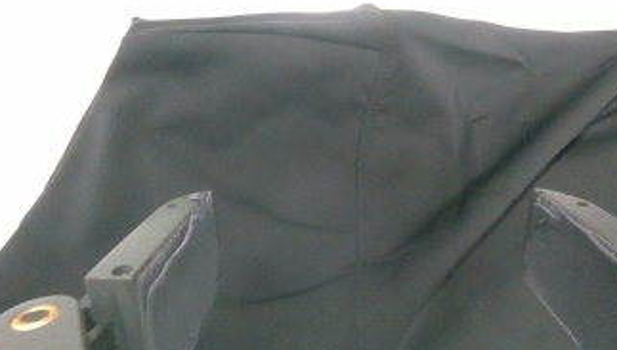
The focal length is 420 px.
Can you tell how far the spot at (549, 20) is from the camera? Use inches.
9.9 in

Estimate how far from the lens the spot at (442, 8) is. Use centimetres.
24.2 cm

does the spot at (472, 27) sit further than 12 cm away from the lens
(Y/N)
Y

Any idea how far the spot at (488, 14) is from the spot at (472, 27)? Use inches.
1.1 in

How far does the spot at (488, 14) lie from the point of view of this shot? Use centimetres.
24.5 cm

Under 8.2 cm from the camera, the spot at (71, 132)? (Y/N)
N

